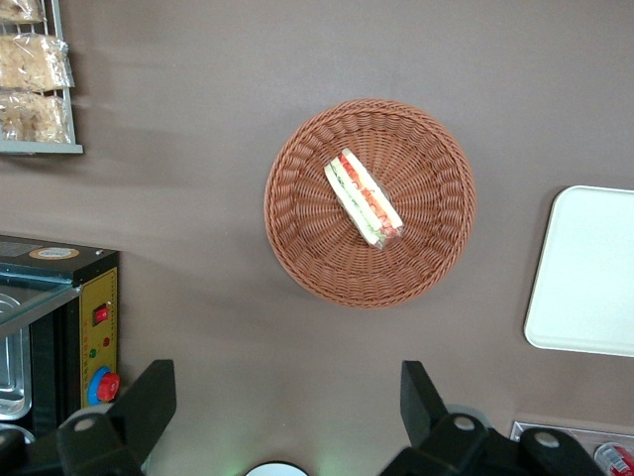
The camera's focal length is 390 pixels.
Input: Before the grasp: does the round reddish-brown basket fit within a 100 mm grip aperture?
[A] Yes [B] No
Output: B
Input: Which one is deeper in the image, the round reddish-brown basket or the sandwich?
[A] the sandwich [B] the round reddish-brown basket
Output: B
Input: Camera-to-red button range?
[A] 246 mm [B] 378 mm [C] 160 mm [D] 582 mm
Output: D
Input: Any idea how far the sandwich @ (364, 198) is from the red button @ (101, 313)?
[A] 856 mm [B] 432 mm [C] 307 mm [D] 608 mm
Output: B
